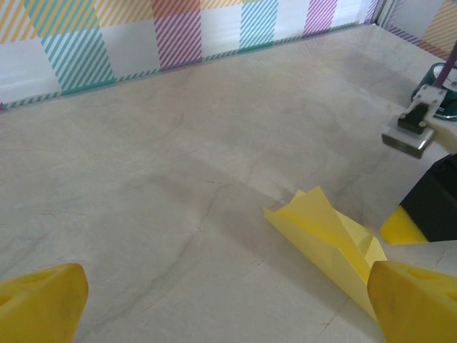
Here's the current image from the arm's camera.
From the jaws, how far left or right is the paper at x=345, y=250 in cm? Number only. Count left as positive.
Answer: -11.2
What's the along-axis gap between the gripper tips and the paper at x=345, y=250 in cm? Number only.
Answer: 13.3
